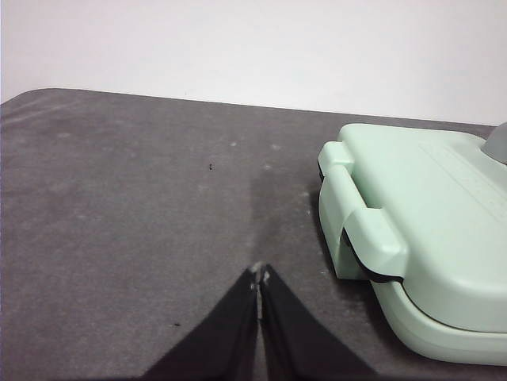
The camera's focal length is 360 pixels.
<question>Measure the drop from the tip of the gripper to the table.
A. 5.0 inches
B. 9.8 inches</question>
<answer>A.</answer>
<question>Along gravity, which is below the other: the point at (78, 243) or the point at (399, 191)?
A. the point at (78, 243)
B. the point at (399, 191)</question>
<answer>A.</answer>
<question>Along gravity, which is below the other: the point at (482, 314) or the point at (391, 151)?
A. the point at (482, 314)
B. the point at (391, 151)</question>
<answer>A.</answer>
